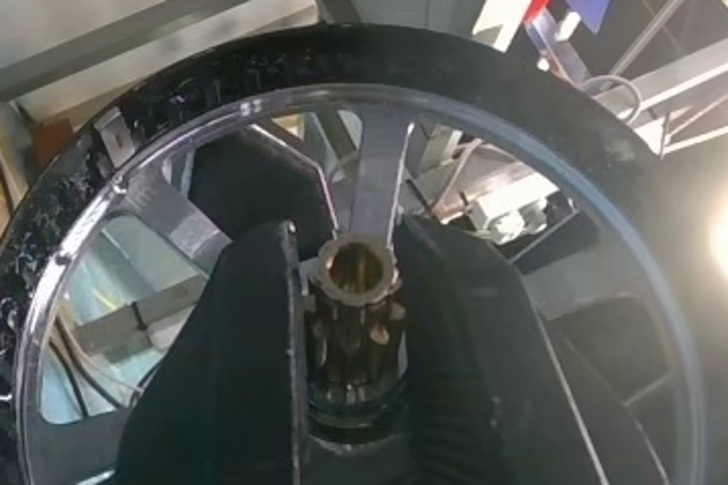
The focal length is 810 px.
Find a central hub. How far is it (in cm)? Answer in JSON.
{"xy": [355, 314], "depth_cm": 8.7}
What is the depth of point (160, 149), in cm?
11.1
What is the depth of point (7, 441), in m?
0.11
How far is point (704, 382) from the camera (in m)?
0.10
